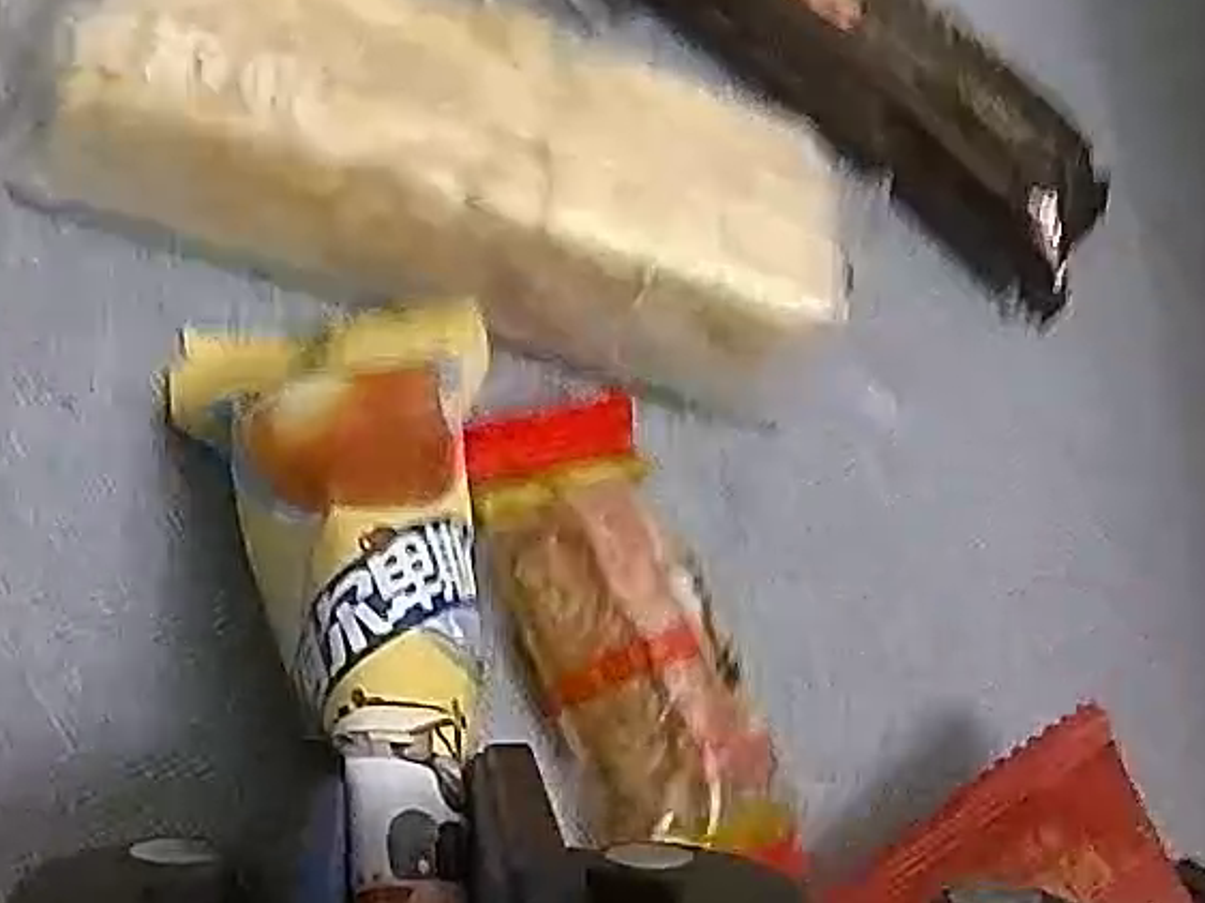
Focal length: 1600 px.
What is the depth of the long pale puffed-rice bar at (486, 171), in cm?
21.2
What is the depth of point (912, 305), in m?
0.252
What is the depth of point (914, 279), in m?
0.255
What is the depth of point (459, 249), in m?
0.202
